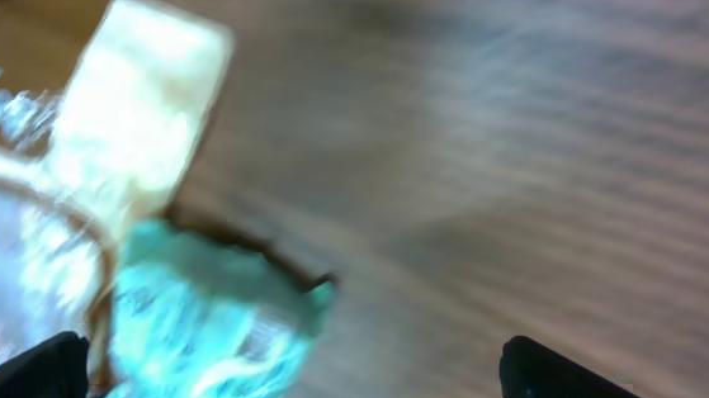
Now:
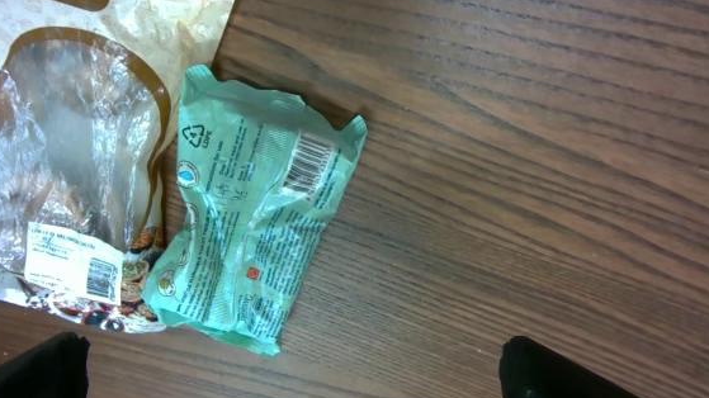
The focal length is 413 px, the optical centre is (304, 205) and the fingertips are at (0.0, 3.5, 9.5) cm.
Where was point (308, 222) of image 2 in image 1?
out of view
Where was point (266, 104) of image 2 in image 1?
[220, 267]
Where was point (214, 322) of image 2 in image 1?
out of view
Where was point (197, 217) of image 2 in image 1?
[130, 389]
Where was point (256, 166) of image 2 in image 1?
[202, 340]
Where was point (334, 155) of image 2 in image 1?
[295, 326]
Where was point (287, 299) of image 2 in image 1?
out of view
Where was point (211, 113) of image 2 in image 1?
[153, 279]
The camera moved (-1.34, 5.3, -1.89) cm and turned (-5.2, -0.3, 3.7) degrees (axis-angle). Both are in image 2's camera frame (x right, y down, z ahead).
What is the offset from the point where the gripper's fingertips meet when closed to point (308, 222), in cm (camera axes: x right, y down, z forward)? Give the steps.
Match in image 1: out of view, so can't triangulate
Depth ≈ 18.0 cm
Right of the camera = (x - centre x) · depth / focal length = (308 - 304) · 18.0 / 413 = 0.2 cm
Down from the camera = (y - centre y) · depth / focal length = (222 - 205) · 18.0 / 413 = 0.7 cm
From the fingertips = (right, down, depth) - fingertips = (0.2, 0.7, 18.0) - (0.0, 3.5, 9.5) = (0.2, -2.8, 8.5) cm
Is that point where the fingertips would close? no
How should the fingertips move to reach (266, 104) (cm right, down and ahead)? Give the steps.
Match in image 1: (220, 267)
Lens distortion: small
With the camera's turn undone = (220, 267) rotated by (5.2, 0.3, -3.7) degrees = (226, 234)
Parallax in y = 234 - 104 = 130 px
Pixels from centre = 234 - 205 = 29 px
Depth = (focal length · move down - pixels from centre · move ahead) / parallax = (413 · 5.3 - 29 · (-1.89)) / 130 = (2188.9 - (-54.81)) / 130 = 2243.71 / 130 = 17.3 cm
Right of the camera = (x - centre x) · depth / focal length = (266 - 304) · 17.3 / 413 = -1.6 cm
Down from the camera = (y - centre y) · depth / focal length = (104 - 205) · 17.3 / 413 = -4.2 cm
From the fingertips = (right, down, depth) - fingertips = (-1.6, -4.2, 17.3) - (0.0, 3.5, 9.5) = (-1.6, -7.7, 7.8) cm
Is that point where the fingertips would close? no
